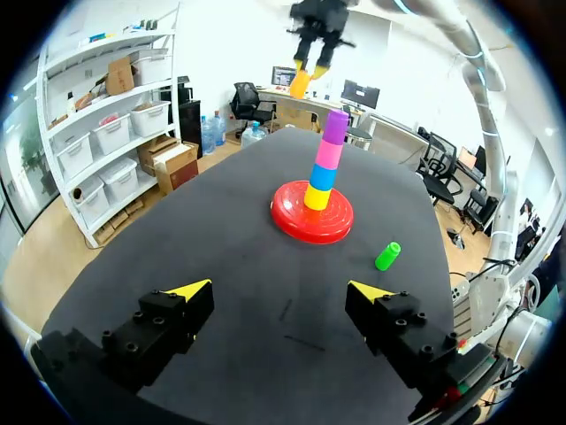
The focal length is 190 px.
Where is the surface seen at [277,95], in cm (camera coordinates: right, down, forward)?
(-17.7, -170.6, 224.0)

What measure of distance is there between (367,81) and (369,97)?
0.926ft

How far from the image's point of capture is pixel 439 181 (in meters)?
1.687

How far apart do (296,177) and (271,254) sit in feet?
0.859

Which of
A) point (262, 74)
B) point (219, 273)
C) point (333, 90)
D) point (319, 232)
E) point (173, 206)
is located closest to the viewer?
point (219, 273)

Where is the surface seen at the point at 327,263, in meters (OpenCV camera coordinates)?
(0.063, 0.080, 0.301)

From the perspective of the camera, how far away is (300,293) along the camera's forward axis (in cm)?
25.4

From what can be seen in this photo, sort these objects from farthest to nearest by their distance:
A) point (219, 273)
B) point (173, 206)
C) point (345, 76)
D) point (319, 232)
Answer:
point (345, 76), point (173, 206), point (319, 232), point (219, 273)

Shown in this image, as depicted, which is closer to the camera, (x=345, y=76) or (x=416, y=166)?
(x=345, y=76)

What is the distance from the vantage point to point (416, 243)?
368 mm

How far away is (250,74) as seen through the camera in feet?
7.655

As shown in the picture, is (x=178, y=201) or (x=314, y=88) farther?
(x=314, y=88)

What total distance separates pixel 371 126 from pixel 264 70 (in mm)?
1999

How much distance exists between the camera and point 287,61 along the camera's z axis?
2.221m

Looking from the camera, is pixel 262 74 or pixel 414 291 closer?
pixel 414 291

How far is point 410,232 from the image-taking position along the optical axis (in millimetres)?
395

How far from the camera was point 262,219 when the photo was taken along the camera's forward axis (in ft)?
1.180

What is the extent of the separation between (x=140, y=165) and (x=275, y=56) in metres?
2.582

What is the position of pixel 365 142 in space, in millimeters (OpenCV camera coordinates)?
(813, -779, 1772)

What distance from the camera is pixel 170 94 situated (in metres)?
1.254

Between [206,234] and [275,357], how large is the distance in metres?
0.232

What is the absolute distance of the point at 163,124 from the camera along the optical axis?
1.149 metres

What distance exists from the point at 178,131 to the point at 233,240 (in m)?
1.624
